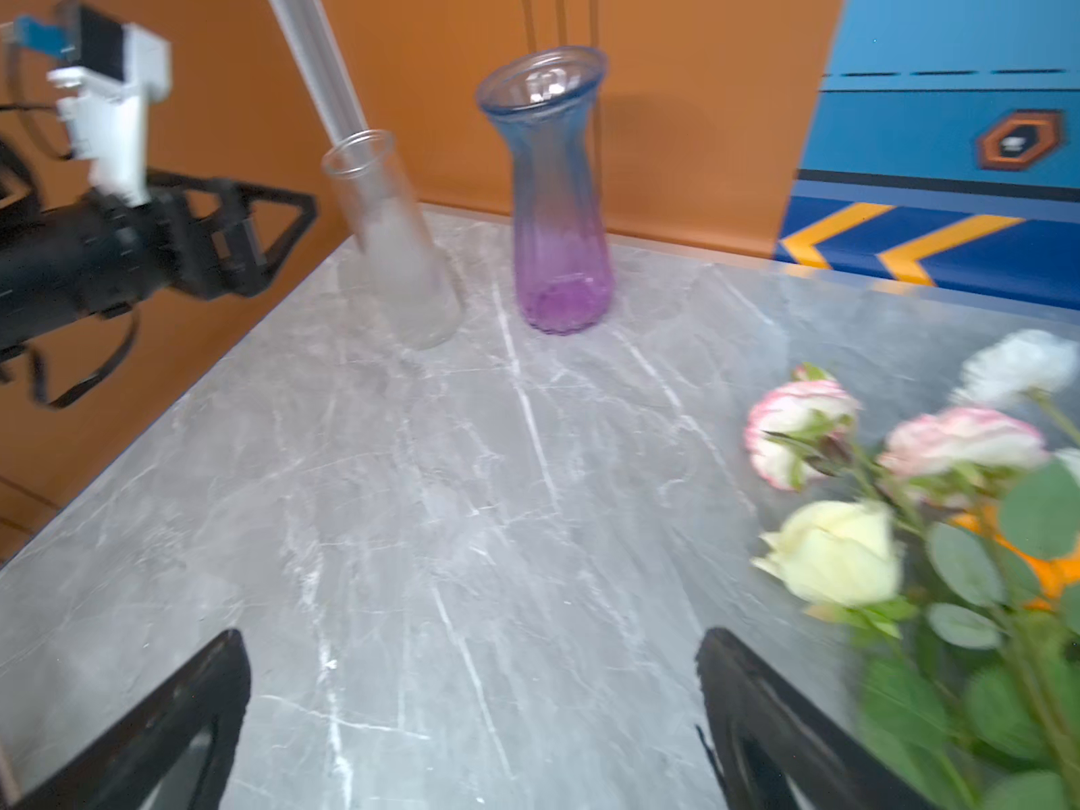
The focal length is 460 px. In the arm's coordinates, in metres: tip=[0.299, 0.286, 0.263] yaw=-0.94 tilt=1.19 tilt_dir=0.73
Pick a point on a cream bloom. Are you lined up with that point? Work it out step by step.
Cream bloom: at (836, 555)
Spot straight below the gripper: (571, 754)
Error right in the picture ≈ 0.172 m
Error up in the picture ≈ 0.081 m
Picture right, in the arm's axes = (cos(yaw), sin(yaw)) = (cos(-0.94), sin(-0.94)) = (0.590, -0.808)
Picture up, in the arm's axes = (-sin(yaw), cos(yaw)) = (0.808, 0.590)
Move = error right × picture right + error up × picture up = 0.172 × (0.590, -0.808) + 0.081 × (0.808, 0.590) = (0.167, -0.091) m
Target = tip + move = (0.299, 0.286) + (0.167, -0.091) = (0.466, 0.195) m
Length of the move = √(0.167² + (-0.091)²) = 0.190 m
Lined up (within 0.02 m)? 0.190 ≥ 0.02, so no
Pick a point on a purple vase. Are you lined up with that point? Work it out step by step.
Purple vase: at (566, 305)
Spot straight below the gripper: (571, 754)
Error right in the picture ≈ 0.049 m
Error up in the picture ≈ 0.337 m
Picture right, in the arm's axes = (cos(yaw), sin(yaw)) = (cos(-0.94), sin(-0.94)) = (0.590, -0.808)
Picture up, in the arm's axes = (-sin(yaw), cos(yaw)) = (0.808, 0.590)
Move = error right × picture right + error up × picture up = 0.049 × (0.590, -0.808) + 0.337 × (0.808, 0.590) = (0.301, 0.159) m
Target = tip + move = (0.299, 0.286) + (0.301, 0.159) = (0.600, 0.445) m
Length of the move = √(0.301² + 0.159²) = 0.340 m
Lined up (within 0.02 m)? 0.340 ≥ 0.02, so no
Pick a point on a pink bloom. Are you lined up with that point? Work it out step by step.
Pink bloom: at (792, 403)
Spot straight below the gripper: (571, 754)
Error right in the picture ≈ 0.185 m
Error up in the picture ≈ 0.176 m
Picture right, in the arm's axes = (cos(yaw), sin(yaw)) = (cos(-0.94), sin(-0.94)) = (0.590, -0.808)
Picture up, in the arm's axes = (-sin(yaw), cos(yaw)) = (0.808, 0.590)
Move = error right × picture right + error up × picture up = 0.185 × (0.590, -0.808) + 0.176 × (0.808, 0.590) = (0.251, -0.046) m
Target = tip + move = (0.299, 0.286) + (0.251, -0.046) = (0.550, 0.240) m
Length of the move = √(0.251² + (-0.046)²) = 0.255 m
Lined up (within 0.02 m)? 0.255 ≥ 0.02, so no
